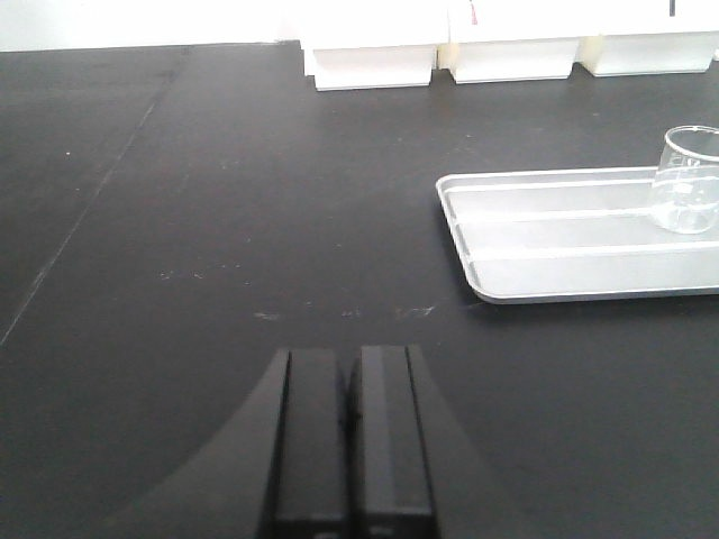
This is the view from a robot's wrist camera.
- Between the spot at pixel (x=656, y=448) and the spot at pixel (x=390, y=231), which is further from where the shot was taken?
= spot at pixel (x=390, y=231)
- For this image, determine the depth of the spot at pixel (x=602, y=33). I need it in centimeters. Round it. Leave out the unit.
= 58
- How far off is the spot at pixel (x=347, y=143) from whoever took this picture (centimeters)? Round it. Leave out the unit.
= 52
